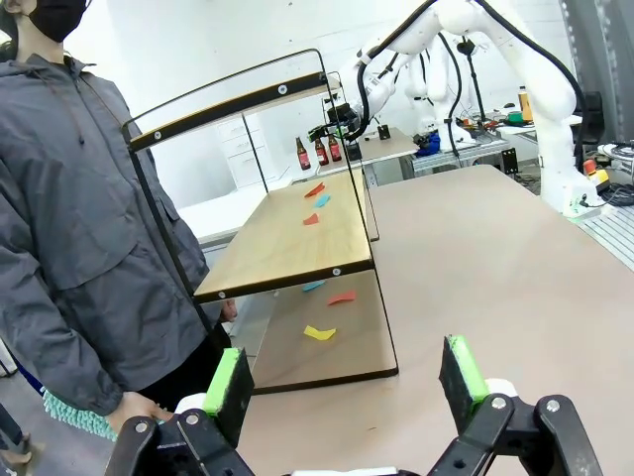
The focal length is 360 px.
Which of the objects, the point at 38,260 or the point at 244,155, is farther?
the point at 244,155

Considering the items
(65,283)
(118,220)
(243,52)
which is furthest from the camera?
(243,52)

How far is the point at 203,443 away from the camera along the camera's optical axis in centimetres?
8.2

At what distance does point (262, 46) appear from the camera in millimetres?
3013

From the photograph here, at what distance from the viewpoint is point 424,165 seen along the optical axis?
81.32 inches

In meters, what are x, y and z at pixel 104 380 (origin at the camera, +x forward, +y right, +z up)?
(0.417, -0.303, -0.192)

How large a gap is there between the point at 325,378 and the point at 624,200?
3.452 feet

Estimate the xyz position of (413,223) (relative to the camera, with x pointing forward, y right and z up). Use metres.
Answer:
(0.793, 0.211, 0.045)

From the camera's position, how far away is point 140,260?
1.800 ft

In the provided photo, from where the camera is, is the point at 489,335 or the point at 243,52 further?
the point at 243,52

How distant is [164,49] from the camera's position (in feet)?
7.879

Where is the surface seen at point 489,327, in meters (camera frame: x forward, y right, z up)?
(0.429, 0.223, -0.110)

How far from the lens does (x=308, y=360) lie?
48.1 centimetres

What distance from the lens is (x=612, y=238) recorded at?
0.709 meters

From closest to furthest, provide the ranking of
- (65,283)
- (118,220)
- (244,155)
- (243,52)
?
(65,283) < (118,220) < (244,155) < (243,52)

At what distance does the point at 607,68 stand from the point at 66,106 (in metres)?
3.700

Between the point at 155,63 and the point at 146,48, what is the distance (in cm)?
15.2

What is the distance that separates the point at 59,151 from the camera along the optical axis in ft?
1.405

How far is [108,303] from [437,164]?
196.4 centimetres

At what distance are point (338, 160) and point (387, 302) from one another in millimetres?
1833

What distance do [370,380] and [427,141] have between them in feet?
6.542

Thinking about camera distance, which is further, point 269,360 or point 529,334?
point 269,360

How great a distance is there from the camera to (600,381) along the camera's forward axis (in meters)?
0.284
